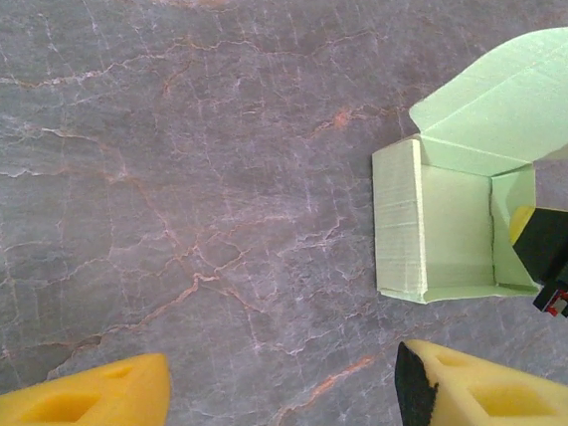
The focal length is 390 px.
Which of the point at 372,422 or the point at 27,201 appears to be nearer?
the point at 27,201

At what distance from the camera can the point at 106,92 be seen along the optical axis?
19.9 centimetres

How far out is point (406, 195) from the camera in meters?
0.255

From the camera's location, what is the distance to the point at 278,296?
0.772 ft

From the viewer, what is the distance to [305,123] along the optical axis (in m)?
0.264

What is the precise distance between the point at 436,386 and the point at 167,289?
159mm

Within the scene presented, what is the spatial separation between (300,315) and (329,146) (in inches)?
4.53

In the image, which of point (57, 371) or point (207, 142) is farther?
point (207, 142)

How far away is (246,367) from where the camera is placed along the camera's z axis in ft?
0.716

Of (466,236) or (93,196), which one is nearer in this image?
(93,196)

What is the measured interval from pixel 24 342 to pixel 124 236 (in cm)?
6.2

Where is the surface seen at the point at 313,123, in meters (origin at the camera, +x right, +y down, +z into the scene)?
(0.020, -0.061, 0.267)

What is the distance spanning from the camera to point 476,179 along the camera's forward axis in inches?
13.57

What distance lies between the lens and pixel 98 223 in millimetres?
188

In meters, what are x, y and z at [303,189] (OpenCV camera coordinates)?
(0.013, -0.015, 0.256)

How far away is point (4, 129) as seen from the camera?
0.173 metres

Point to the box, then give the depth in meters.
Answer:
(441, 231), 0.318 meters

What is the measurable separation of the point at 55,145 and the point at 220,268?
10.3 cm
